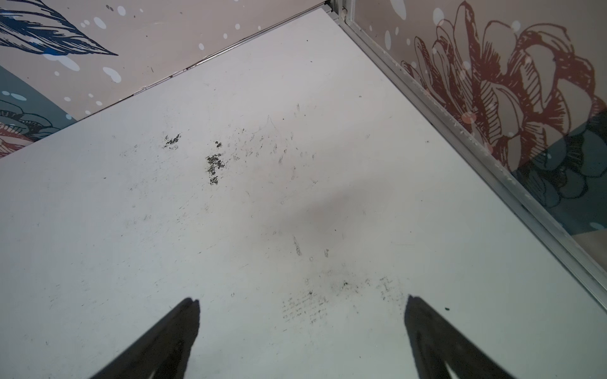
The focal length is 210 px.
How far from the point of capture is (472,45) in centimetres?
25.3

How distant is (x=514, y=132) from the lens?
9.88 inches

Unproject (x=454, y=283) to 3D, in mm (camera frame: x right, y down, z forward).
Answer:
(147, 89, 207)

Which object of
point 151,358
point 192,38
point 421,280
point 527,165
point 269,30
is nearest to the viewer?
point 151,358

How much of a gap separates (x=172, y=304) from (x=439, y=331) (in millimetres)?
263

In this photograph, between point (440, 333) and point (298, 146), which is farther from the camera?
point (298, 146)

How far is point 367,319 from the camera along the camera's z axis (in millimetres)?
205

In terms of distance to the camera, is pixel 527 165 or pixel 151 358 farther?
pixel 527 165

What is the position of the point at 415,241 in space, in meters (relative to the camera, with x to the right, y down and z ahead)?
(0.120, 0.055, 0.226)

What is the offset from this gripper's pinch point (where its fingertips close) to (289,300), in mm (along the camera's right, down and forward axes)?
(-13, 61, 127)

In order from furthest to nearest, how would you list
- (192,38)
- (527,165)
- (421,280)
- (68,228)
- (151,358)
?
1. (192,38)
2. (68,228)
3. (527,165)
4. (421,280)
5. (151,358)

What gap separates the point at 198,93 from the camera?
0.37m

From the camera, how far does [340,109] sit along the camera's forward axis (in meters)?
0.31

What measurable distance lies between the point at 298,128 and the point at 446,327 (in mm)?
270

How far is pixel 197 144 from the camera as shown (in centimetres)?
32.2

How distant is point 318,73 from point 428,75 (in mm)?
172

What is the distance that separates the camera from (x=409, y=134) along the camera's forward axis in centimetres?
27.7

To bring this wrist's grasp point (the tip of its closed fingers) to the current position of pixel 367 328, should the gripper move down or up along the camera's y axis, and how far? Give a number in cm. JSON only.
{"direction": "down", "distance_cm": 7.6}

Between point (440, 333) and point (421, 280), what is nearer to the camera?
point (440, 333)

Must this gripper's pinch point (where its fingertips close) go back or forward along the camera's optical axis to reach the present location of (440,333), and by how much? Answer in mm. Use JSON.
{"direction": "back", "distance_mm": 22}

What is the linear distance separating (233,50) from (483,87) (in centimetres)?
39.8

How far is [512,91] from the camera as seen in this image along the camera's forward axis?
0.23 m

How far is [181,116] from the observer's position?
35.1 centimetres

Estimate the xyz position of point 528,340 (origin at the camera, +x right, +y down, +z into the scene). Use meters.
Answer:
(0.194, 0.124, 0.183)

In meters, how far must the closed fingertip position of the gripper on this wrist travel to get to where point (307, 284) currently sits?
0.14

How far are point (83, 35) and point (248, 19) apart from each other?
0.27 m

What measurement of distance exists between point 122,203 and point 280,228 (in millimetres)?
234
